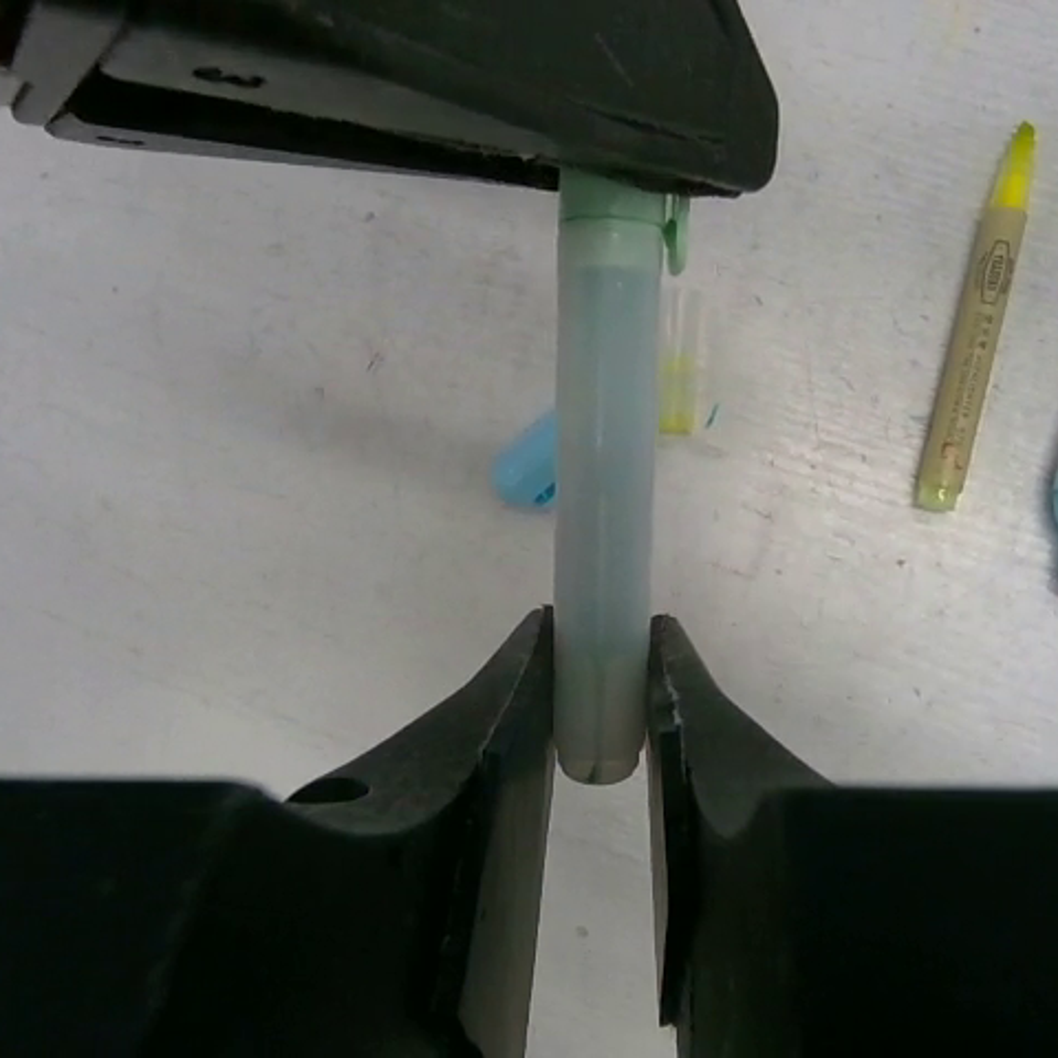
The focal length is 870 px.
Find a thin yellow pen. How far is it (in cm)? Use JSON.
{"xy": [946, 452], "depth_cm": 22.3}
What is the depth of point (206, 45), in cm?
6.3
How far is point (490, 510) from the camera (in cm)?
25.2
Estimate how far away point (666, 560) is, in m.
0.24
